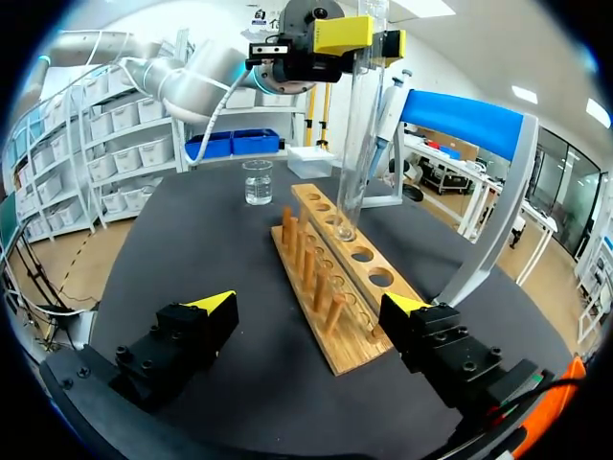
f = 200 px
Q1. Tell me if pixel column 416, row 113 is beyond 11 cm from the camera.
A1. yep

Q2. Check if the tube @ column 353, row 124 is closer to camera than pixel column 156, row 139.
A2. yep

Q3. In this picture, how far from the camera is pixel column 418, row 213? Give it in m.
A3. It's roughly 0.442 m from the lens.

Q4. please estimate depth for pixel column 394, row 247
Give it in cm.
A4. Estimated at 32.5 cm.

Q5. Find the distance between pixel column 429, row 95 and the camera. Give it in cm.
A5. Looks like 23.3 cm.

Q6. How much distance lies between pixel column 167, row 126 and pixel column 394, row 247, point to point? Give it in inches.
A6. I get 92.6 in.

